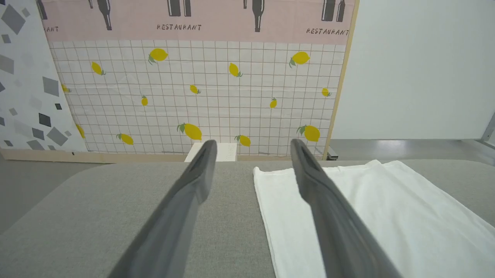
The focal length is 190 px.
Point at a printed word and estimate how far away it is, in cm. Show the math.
Location: (162, 26)
Endpoints: (156, 26), (200, 27)
Size in pixels = sqrt((200 - 156)**2 + (27 - 26)**2) = 44 px
Real size ~ 17.4 cm
Depth = focal length * real size / size in pixels = 190 * 17.4 / 44 = 75.1 cm
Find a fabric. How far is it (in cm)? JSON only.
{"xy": [435, 238], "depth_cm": 25.8}
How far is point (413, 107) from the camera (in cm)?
107.6
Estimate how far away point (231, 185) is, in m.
0.371
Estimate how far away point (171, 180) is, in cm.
38.7
